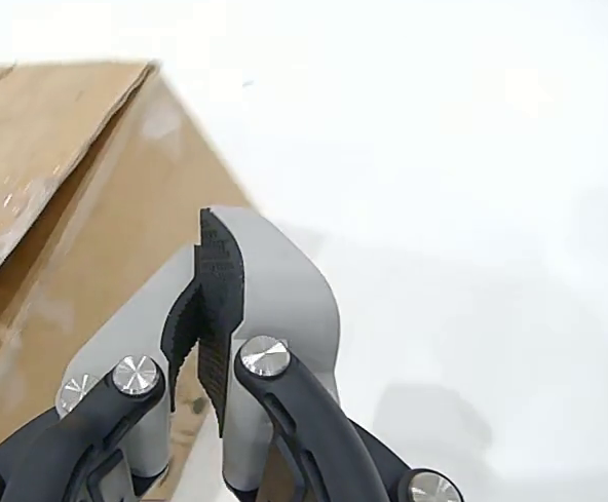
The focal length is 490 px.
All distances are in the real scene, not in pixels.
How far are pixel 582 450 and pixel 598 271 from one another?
0.277 ft

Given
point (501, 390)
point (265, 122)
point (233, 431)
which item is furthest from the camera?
point (265, 122)

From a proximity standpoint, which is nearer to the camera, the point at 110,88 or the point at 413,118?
the point at 110,88

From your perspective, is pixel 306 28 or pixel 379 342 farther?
pixel 306 28

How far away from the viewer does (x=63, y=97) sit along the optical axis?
19.6 cm

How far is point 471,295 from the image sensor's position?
0.896ft

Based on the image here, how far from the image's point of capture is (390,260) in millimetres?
295

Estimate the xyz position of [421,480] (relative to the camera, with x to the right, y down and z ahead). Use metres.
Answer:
(0.017, 0.034, 0.076)

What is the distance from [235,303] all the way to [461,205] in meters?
0.225

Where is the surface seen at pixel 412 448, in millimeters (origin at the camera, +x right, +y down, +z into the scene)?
(50, 96, 250)

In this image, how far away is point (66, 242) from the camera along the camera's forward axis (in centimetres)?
17.2

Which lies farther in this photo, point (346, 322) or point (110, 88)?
point (346, 322)

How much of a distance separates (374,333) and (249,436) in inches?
7.82

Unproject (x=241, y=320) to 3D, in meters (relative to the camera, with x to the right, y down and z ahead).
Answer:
(-0.013, 0.014, 0.093)

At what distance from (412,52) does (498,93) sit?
2.80 inches

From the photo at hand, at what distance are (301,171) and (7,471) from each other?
0.948 ft

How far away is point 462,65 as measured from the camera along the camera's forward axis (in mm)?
336

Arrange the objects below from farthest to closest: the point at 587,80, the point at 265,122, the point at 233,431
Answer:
1. the point at 265,122
2. the point at 587,80
3. the point at 233,431

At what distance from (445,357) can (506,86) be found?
0.174 m

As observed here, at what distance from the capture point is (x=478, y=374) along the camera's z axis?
0.256m

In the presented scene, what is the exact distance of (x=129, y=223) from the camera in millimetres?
199

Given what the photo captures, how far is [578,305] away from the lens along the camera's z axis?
0.256 meters

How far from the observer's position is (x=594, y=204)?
27.3 cm
